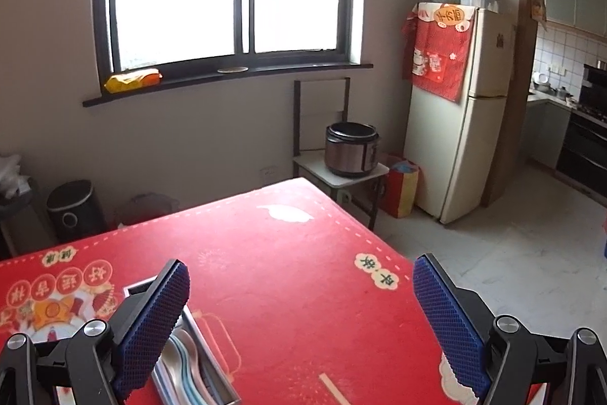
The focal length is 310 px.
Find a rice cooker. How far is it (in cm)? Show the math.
Position in the image: (352, 149)
Endpoints: (324, 148), (378, 151)
Size in the image = √((378 - 324)² + (151 - 148)²) = 54 px
True size ≈ 26.2 cm
Distance = focal length × true size / size in the image = 310 × 26.2 / 54 = 150.4 cm
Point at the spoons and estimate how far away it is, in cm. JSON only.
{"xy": [187, 378], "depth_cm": 35.7}
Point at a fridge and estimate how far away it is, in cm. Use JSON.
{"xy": [461, 114], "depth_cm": 157.2}
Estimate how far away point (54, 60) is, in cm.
92.7
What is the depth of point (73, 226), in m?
1.01
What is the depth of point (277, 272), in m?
0.58
